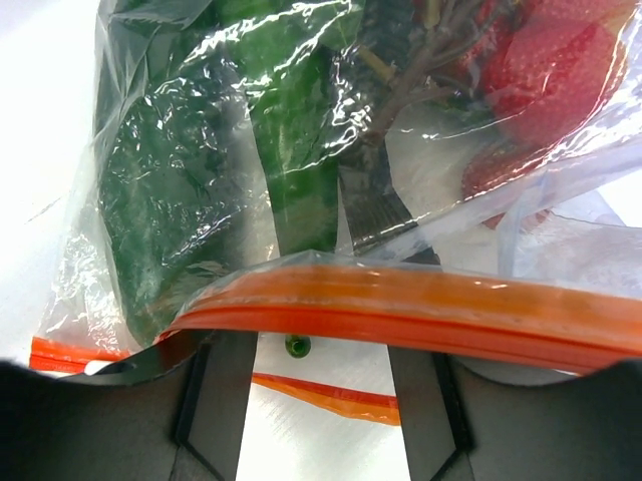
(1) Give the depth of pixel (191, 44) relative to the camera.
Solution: approximately 150 mm
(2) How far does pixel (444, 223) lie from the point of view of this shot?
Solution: approximately 175 mm
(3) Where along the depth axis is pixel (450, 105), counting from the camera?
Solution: approximately 163 mm
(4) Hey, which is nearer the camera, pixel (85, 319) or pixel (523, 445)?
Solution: pixel (523, 445)
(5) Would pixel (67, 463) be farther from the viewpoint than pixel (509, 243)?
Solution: no
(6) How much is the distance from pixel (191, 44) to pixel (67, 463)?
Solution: approximately 148 mm
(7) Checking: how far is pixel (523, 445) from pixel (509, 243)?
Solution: approximately 142 mm
